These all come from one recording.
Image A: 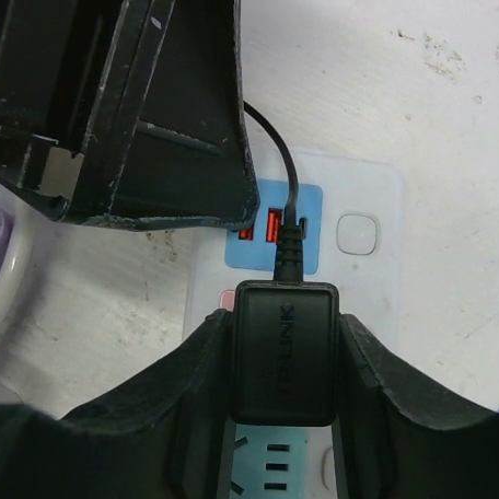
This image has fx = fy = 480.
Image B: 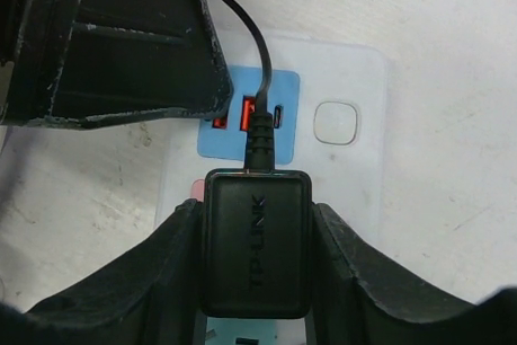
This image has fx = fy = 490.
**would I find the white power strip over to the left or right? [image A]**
right

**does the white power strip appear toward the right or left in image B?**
right

